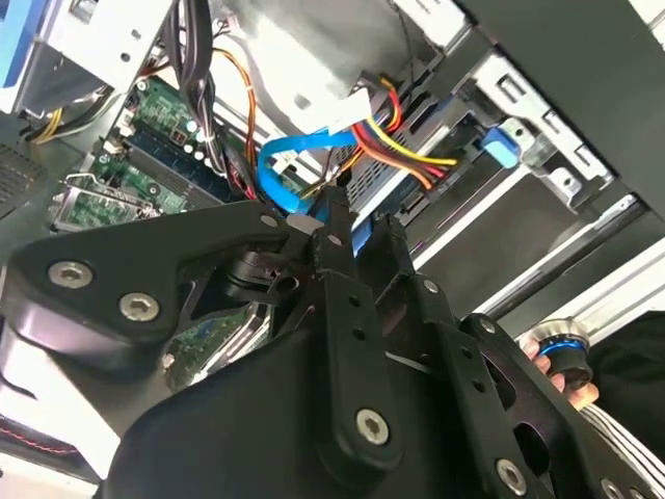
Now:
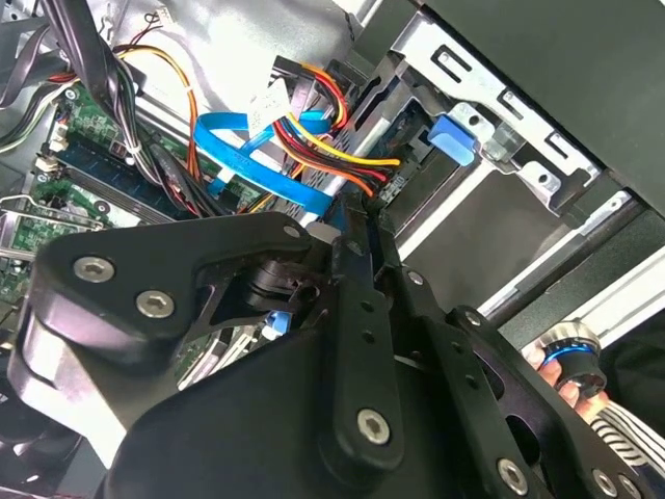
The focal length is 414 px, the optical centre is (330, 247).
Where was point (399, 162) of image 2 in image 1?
[455, 162]
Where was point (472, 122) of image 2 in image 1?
[517, 133]
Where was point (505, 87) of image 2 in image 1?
[549, 109]
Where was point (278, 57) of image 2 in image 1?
[364, 70]
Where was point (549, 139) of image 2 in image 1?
[577, 151]
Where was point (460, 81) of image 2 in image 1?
[516, 102]
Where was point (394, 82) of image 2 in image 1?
[448, 97]
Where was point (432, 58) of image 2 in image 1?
[497, 84]
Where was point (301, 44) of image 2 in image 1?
[350, 55]
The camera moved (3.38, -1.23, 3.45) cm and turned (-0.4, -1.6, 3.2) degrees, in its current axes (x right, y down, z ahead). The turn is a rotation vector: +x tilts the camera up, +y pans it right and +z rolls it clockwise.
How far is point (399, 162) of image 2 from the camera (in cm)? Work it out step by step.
Match in image 1: (455, 162)
Lens distortion: small
Without the rotation = (455, 162) rotated by (0.4, 1.6, -3.2) degrees = (463, 151)
Parallax in x = 463 - 399 = 64 px
Pixels from centre = 463 - 330 = 133 px
Depth = (focal length * move right - pixels from centre * move ahead) / parallax = (414 * 3.38 - 133 * 3.45) / 64 = (1399.32 - 458.85) / 64 = 940.47 / 64 = 14.7 cm
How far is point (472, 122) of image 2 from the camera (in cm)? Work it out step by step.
Match in image 1: (517, 133)
Lens distortion: small
Without the rotation = (517, 133) rotated by (0.4, 1.6, -3.2) degrees = (525, 118)
Parallax in x = 525 - 472 = 53 px
Pixels from centre = 525 - 330 = 195 px
Depth = (focal length * move right - pixels from centre * move ahead) / parallax = (414 * 3.38 - 195 * 3.45) / 53 = (1399.32 - 672.75) / 53 = 726.57 / 53 = 13.7 cm
